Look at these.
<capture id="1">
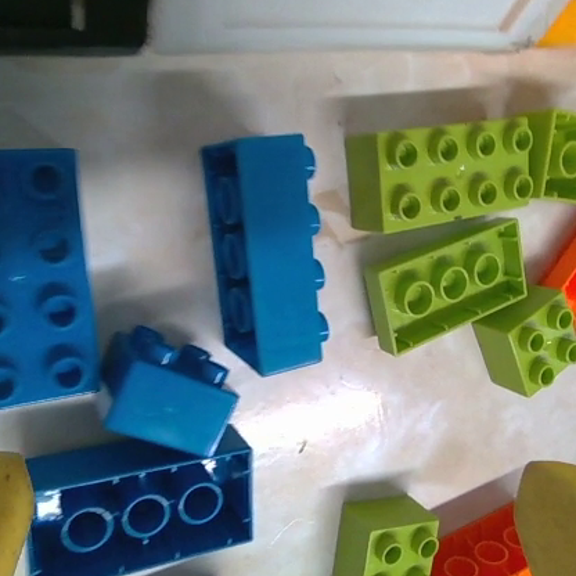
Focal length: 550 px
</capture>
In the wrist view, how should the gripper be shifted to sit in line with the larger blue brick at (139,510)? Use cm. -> left 3.9 cm; down 5.5 cm
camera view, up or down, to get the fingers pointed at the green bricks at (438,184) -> up
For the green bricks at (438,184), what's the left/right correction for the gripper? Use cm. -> right 5.3 cm
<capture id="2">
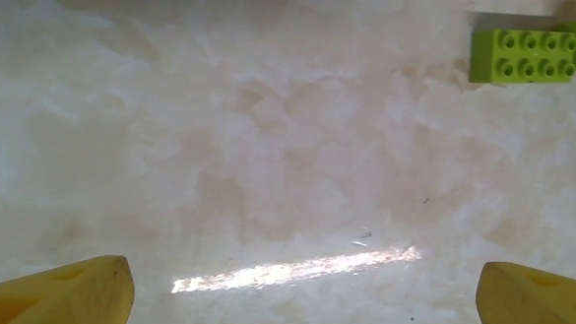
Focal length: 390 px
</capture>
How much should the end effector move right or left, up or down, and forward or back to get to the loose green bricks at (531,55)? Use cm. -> right 13.7 cm; up 1.4 cm; forward 16.3 cm
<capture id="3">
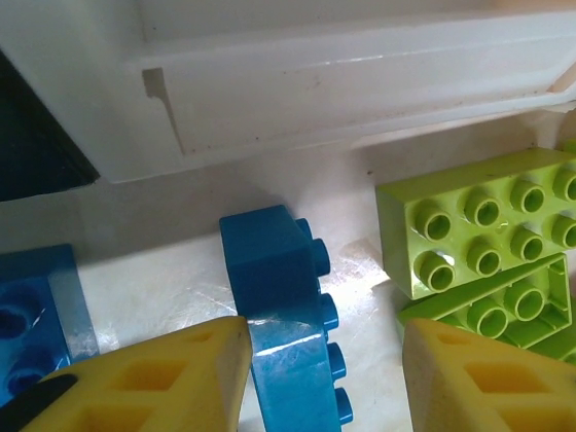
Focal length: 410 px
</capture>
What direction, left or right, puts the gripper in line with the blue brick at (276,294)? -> left
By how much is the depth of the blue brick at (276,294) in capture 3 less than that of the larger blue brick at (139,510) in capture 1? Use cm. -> 6.4 cm
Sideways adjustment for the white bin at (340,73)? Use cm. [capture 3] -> right 0.2 cm
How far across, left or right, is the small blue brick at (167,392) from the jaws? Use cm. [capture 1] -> left 2.8 cm
